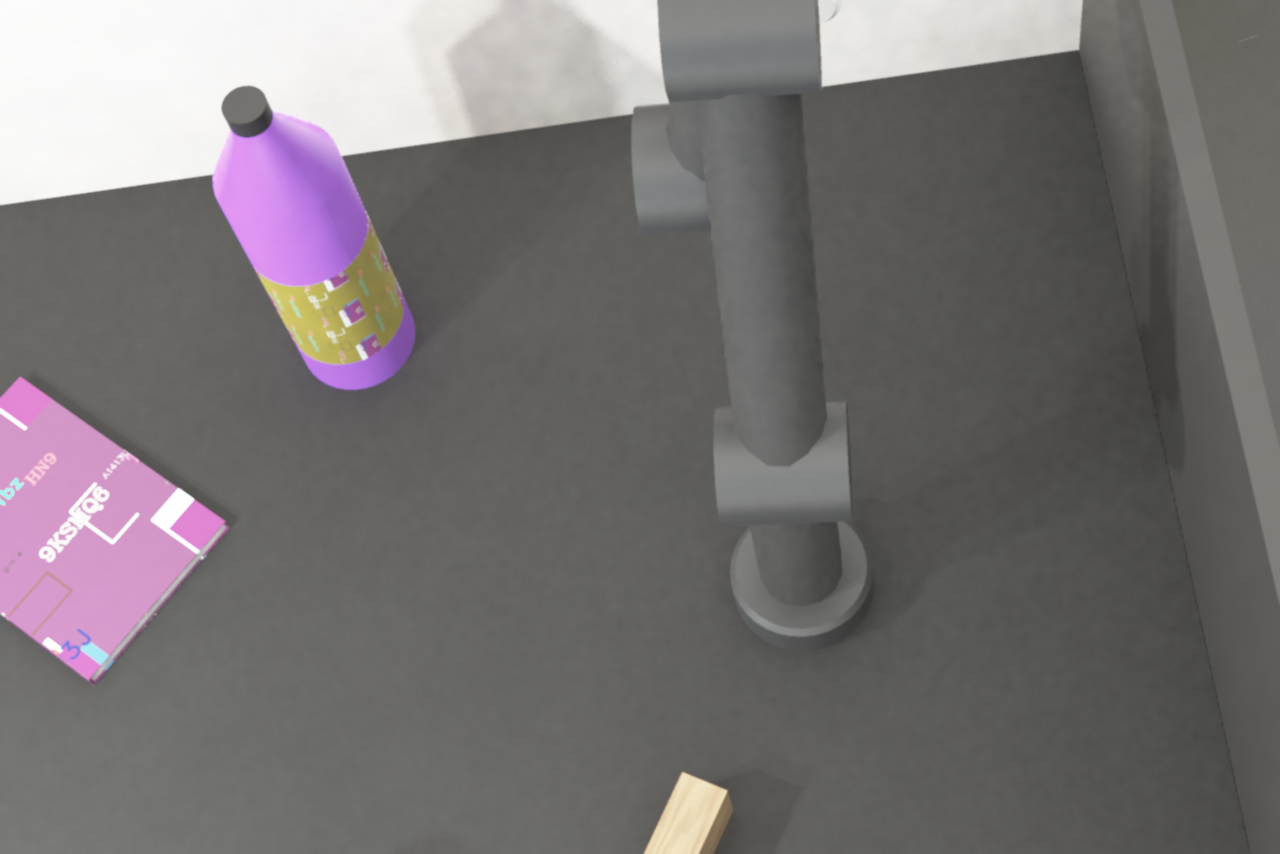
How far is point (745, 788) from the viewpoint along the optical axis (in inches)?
59.88

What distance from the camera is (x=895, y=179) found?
5.653ft

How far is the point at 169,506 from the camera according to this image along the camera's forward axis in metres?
1.661

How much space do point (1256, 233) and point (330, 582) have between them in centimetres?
121.4

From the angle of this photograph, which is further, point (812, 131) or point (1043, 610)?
point (812, 131)

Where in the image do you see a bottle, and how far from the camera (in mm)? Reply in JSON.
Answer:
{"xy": [311, 243], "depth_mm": 1521}

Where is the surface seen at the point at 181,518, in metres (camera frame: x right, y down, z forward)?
(-0.337, 0.067, 1.655)

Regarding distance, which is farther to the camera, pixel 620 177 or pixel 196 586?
pixel 620 177

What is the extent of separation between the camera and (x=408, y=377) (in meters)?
1.699

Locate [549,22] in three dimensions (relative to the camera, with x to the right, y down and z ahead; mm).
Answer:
(-67, -300, 1670)

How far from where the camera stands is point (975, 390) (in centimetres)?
163.4

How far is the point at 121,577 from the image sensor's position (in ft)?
5.380

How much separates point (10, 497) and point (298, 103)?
370 mm

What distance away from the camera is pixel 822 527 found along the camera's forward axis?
144.2 centimetres

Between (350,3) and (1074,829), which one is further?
(350,3)

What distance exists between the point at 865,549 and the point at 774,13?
1.640ft

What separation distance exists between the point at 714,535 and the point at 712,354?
147 mm

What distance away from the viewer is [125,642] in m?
1.626
